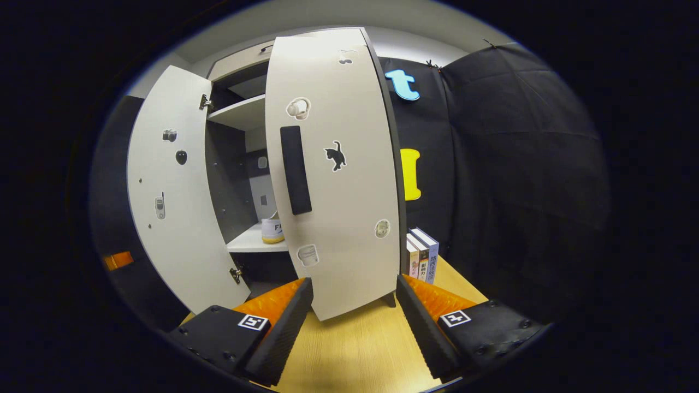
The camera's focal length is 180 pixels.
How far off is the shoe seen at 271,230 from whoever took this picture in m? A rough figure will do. Roughly 0.41 m
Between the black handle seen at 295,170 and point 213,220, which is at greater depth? Point 213,220
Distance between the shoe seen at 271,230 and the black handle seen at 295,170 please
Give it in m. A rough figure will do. Roughly 0.24 m
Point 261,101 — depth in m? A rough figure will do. Roughly 0.36 m
